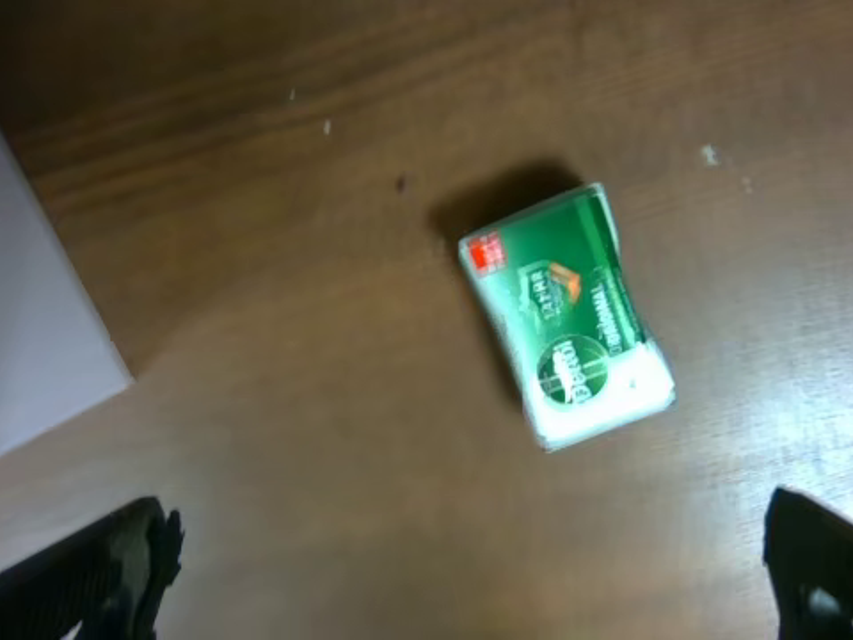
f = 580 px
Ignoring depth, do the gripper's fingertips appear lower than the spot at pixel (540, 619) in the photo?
No.
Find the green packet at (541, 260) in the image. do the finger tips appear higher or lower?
In the image, the finger tips appear lower than the green packet at (541, 260).
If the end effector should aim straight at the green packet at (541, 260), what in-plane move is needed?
Shift 3 centimeters right and 0 centimeters up.
